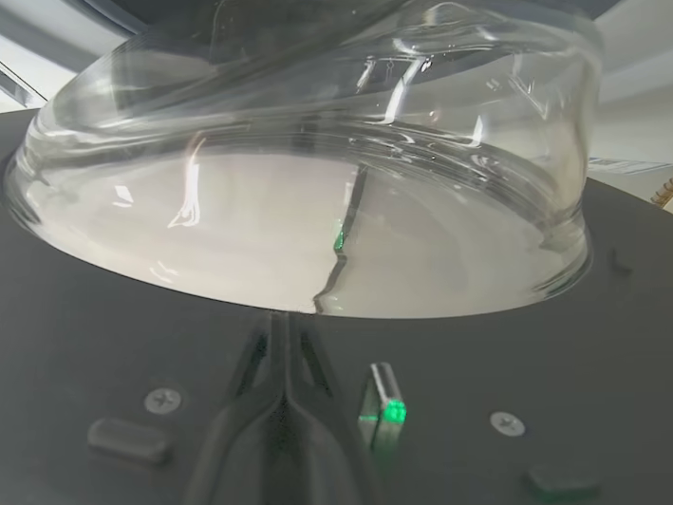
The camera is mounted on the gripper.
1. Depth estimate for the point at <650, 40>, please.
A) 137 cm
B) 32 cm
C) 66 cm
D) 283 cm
B)
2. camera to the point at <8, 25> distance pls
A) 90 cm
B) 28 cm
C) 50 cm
B)
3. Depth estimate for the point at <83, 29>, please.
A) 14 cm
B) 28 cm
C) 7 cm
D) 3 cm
B)
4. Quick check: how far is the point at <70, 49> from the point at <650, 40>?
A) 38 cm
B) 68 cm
A)
